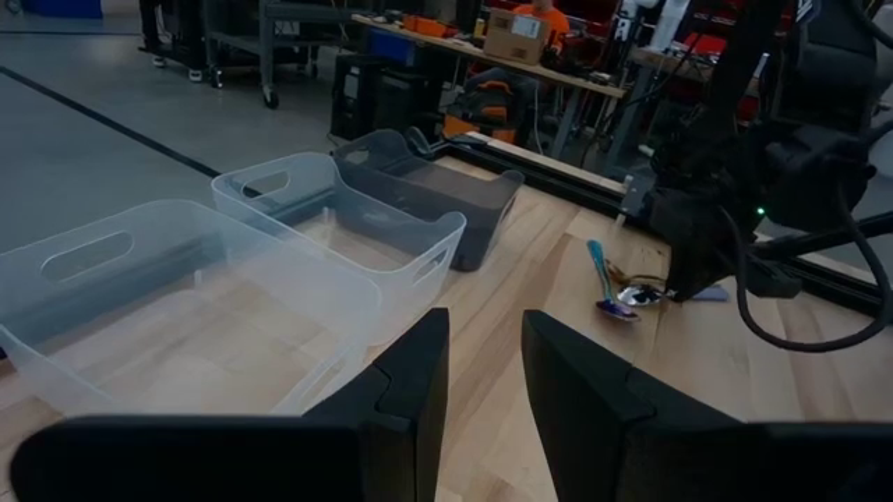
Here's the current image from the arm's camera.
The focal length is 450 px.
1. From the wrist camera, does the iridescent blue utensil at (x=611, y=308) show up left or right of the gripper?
right
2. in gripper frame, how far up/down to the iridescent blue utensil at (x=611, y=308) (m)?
down 0.155
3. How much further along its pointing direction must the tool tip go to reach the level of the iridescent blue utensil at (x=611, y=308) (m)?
0.321
